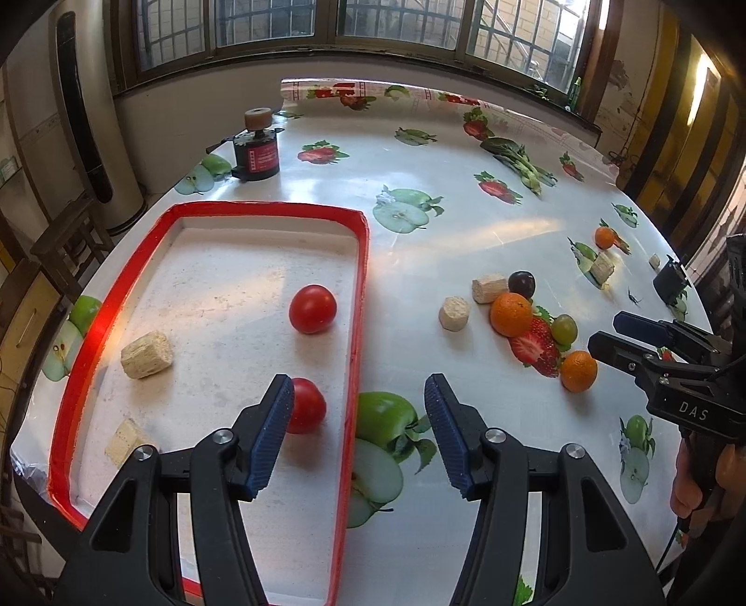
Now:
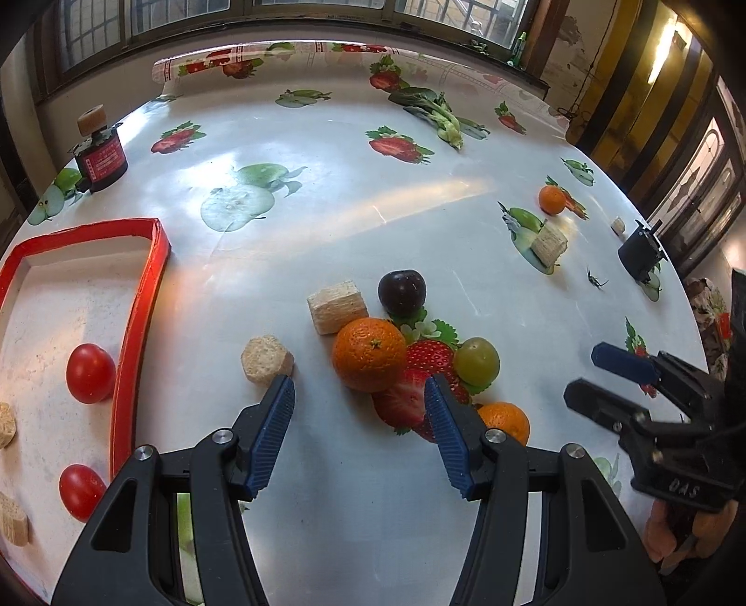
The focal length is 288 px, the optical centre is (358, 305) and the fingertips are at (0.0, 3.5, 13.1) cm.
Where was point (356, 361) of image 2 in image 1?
[512, 312]
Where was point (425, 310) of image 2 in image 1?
[532, 300]
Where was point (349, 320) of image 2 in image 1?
[500, 294]
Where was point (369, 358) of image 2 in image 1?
[518, 311]
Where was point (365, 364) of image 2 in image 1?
[517, 315]
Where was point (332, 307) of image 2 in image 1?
[491, 285]
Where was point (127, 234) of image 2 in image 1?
[325, 218]
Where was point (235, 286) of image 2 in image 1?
[417, 269]
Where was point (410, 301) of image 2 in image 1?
[526, 291]
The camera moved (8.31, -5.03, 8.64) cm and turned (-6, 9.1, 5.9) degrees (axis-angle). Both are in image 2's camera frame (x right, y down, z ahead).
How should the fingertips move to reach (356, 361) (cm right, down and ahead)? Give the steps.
Match in image 1: (512, 312)
Lens distortion: too large to triangulate
Depth by eye ~ 12.5 cm
Right of the camera = (x - centre x) * depth / focal length = (356 - 358) * 12.5 / 288 = -0.1 cm
Down from the camera = (y - centre y) * depth / focal length = (361 - 305) * 12.5 / 288 = 2.4 cm
From the fingertips = (right, down, depth) - fingertips = (-0.1, 2.4, 12.5) - (0.0, 3.5, 13.1) = (-0.1, -1.1, -0.6) cm
Between the fingers? maybe
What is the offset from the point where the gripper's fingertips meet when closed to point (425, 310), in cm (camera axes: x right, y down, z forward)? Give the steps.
Match in image 1: (532, 300)
Lens distortion: too large to triangulate
Depth by eye ~ 17.6 cm
Right of the camera = (x - centre x) * depth / focal length = (425 - 358) * 17.6 / 288 = 4.1 cm
Down from the camera = (y - centre y) * depth / focal length = (310 - 305) * 17.6 / 288 = 0.3 cm
From the fingertips = (right, down, depth) - fingertips = (4.1, 0.3, 17.6) - (0.0, 3.5, 13.1) = (4.1, -3.2, 4.5) cm
Between the fingers? no
